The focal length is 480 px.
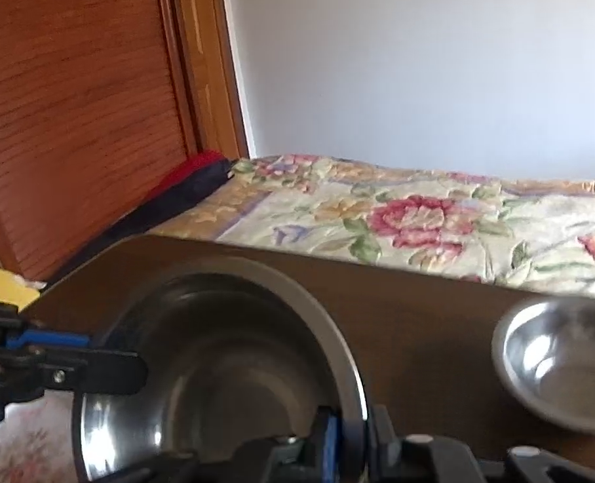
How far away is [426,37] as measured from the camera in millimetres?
1841

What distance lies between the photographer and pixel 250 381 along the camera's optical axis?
6.70 inches

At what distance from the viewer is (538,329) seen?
0.297 meters

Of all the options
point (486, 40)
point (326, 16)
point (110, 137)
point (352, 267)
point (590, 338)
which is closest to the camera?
point (590, 338)

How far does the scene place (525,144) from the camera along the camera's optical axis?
5.963 ft

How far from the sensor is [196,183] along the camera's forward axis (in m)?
1.326

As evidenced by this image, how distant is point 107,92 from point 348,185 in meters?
0.701

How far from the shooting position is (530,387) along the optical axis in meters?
0.274

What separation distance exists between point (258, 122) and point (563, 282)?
6.279 ft

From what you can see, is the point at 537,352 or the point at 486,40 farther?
the point at 486,40

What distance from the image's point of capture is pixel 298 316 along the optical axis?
13.7 cm

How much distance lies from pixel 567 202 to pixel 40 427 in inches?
46.28

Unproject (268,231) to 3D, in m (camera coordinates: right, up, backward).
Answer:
(-0.067, 0.025, -1.131)

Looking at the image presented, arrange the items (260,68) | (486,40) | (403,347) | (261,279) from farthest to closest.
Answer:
1. (260,68)
2. (486,40)
3. (403,347)
4. (261,279)

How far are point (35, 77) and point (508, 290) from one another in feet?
3.409

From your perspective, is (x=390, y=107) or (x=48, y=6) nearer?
(x=48, y=6)

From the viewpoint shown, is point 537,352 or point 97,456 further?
point 537,352

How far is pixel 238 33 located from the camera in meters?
2.267

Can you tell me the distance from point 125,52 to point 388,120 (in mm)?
1265

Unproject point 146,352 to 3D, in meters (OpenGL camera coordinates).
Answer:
(-0.057, -0.040, -0.174)

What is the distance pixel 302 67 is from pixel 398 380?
2.084 meters

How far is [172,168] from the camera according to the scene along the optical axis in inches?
53.84

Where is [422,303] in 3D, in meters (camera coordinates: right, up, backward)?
(0.103, -0.050, -0.390)
